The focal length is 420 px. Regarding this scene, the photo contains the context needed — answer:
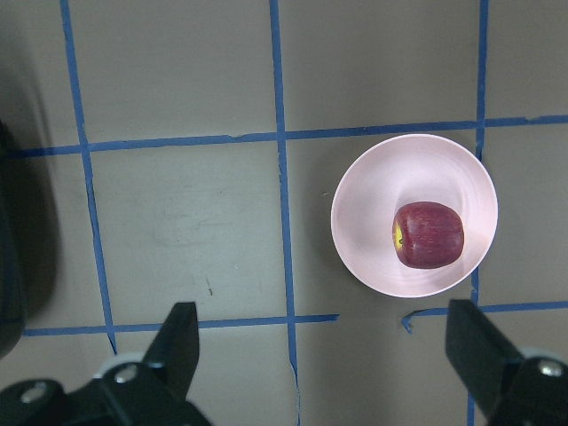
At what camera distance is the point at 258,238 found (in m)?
0.523

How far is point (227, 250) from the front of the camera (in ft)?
1.725

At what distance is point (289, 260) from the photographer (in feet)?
1.733

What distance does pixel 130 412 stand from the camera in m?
0.085

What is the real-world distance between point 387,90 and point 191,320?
1.389ft

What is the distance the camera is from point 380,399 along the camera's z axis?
0.564 m

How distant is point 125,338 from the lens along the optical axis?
0.548 m

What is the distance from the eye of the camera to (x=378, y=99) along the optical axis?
49.2cm

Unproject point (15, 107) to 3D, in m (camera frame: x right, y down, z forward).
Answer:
(-0.329, -0.124, 0.493)

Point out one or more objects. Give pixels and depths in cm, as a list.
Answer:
- dark red apple (428, 234): 44.1 cm
- wide pale pink plate (373, 257): 51.7 cm

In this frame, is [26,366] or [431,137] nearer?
[431,137]

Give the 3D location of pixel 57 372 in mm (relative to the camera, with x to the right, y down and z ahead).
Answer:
(-315, 217, 557)

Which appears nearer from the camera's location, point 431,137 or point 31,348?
point 431,137

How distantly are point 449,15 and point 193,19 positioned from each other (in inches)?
11.58

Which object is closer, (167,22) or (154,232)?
(167,22)

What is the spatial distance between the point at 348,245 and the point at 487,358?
15.53 inches

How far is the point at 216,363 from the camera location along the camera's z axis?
55.5 cm

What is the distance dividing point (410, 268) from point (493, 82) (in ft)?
0.798
